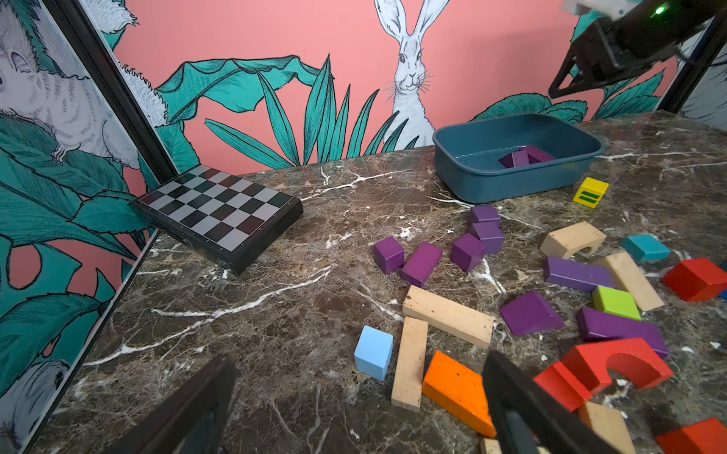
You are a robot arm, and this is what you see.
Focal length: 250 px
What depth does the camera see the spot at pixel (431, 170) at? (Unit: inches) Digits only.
19.7
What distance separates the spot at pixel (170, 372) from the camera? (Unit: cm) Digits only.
26.1
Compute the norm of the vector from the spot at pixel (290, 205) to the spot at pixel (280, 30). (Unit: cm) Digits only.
29.7
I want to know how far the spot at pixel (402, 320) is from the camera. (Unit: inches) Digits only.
11.1
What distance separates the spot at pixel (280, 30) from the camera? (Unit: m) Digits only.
0.449
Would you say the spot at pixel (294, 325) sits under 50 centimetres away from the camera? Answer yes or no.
yes
